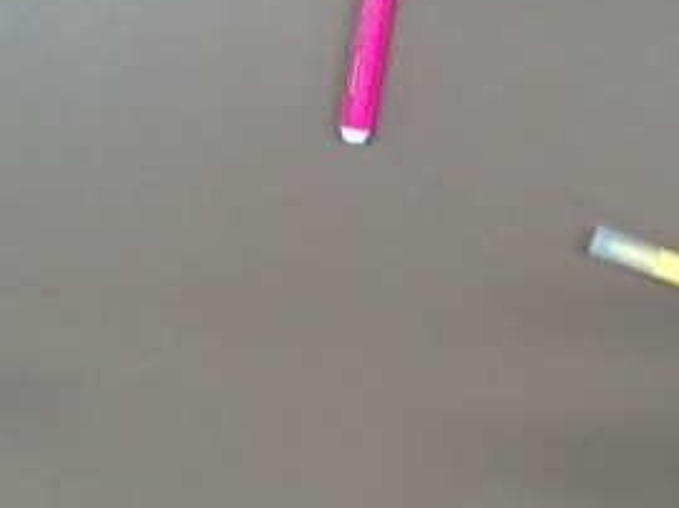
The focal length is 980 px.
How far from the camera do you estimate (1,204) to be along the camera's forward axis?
1.775ft

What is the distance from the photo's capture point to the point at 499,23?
0.503 metres

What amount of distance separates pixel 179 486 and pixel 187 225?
0.153m

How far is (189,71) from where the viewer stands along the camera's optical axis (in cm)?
52.0

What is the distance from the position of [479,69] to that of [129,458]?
29.3 centimetres

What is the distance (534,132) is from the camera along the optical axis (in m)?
0.511

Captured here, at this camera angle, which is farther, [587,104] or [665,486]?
[665,486]

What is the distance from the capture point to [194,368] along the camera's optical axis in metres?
0.550

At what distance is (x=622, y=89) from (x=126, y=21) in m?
0.260

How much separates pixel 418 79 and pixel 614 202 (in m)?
0.124

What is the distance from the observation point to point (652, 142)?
19.99 inches

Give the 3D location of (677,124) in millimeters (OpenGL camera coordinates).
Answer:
(179, 68, -505)

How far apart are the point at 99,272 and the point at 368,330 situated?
0.495ft

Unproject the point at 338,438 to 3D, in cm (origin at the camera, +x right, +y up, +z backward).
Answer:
(0.0, -10.5, -55.1)

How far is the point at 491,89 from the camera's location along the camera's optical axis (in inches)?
20.06

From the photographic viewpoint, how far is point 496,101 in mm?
510

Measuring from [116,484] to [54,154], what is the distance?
19.0cm

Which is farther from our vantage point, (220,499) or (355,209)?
(220,499)

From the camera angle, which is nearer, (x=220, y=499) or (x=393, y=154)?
(x=393, y=154)

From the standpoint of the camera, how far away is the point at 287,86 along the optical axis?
0.518m

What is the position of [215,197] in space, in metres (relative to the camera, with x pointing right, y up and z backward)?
(-0.066, 0.030, -0.531)
